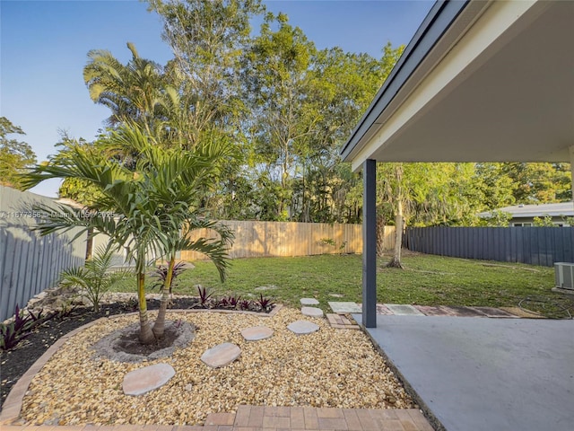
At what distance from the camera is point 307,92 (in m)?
11.8

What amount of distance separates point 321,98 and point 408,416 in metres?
12.3

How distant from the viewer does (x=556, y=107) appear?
2043mm

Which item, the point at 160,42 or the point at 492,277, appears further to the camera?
the point at 160,42

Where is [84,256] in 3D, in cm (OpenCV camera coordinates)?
(-470, 95, 587)

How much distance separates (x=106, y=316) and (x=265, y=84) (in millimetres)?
11138

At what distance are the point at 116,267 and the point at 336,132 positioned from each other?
34.8 ft

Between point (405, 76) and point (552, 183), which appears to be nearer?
point (405, 76)

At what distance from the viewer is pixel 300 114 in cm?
1182

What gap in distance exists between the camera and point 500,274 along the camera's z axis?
6.83m

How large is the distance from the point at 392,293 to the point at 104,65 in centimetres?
1124

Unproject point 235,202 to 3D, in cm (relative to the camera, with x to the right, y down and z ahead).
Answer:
(-231, -58, 1133)

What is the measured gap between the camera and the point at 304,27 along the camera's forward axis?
10.7 metres

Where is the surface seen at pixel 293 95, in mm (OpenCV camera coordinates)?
(311, -5527, 11664)

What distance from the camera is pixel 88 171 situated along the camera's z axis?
6.91 ft

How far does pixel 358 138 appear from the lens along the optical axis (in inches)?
120

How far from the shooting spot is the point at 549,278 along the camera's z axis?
621 centimetres

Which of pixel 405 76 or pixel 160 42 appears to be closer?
pixel 405 76

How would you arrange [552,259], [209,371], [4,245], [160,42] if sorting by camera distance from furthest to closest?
1. [160,42]
2. [552,259]
3. [4,245]
4. [209,371]

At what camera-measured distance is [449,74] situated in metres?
1.50

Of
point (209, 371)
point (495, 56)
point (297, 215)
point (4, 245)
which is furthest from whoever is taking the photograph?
point (297, 215)

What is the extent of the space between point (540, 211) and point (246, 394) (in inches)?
643

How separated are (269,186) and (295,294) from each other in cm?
737
